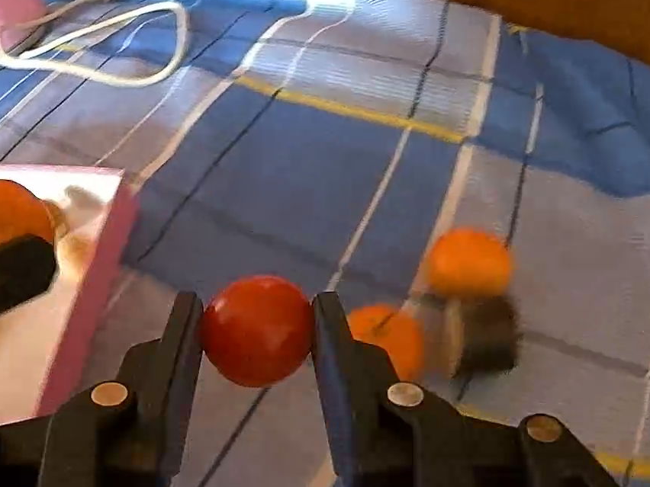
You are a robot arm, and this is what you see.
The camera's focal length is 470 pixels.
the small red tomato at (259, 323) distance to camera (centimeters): 10.2
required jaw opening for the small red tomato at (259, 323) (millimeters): 27
